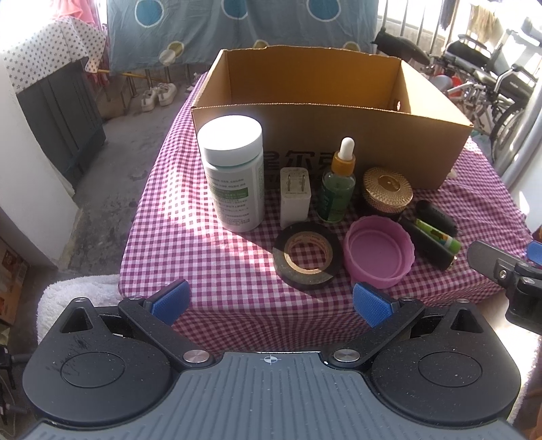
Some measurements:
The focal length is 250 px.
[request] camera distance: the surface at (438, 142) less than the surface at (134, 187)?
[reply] yes
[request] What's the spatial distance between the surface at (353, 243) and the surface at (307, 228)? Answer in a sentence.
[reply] The segment joining the surface at (353, 243) and the surface at (307, 228) has a length of 4.5 cm.
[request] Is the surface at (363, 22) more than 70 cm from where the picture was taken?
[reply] yes
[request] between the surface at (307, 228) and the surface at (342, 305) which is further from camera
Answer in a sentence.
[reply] Comparing the surface at (342, 305) and the surface at (307, 228), the more distant object is the surface at (307, 228).
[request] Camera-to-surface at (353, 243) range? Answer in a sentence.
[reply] The estimated depth of the surface at (353, 243) from the camera is 22.7 cm.
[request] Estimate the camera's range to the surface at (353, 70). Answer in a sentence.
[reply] Along the camera's viewing axis, the surface at (353, 70) is 33.0 cm out.
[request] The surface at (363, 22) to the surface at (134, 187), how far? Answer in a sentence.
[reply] The distance from the surface at (363, 22) to the surface at (134, 187) is 148.9 cm.
